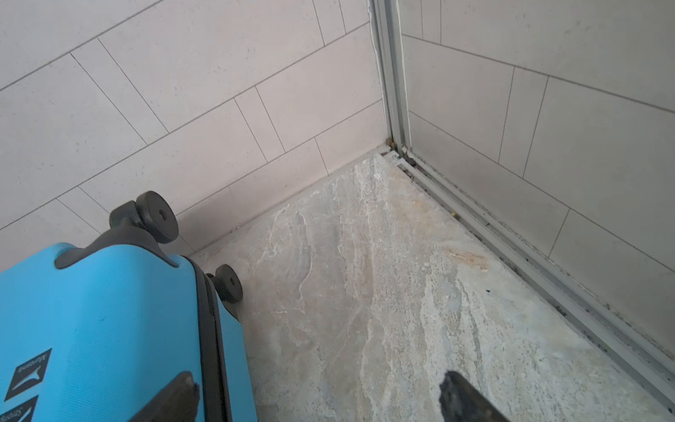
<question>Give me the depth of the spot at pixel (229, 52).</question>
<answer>Roughly 40.9 centimeters</answer>
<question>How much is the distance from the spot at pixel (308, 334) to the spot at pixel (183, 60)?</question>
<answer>Roughly 39.1 centimeters</answer>
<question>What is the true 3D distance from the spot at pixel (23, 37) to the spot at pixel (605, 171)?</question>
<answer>Roughly 62.6 centimeters</answer>
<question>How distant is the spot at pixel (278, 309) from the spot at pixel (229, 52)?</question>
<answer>Roughly 35.5 centimeters</answer>
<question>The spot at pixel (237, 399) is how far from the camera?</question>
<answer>Roughly 25.4 centimeters</answer>
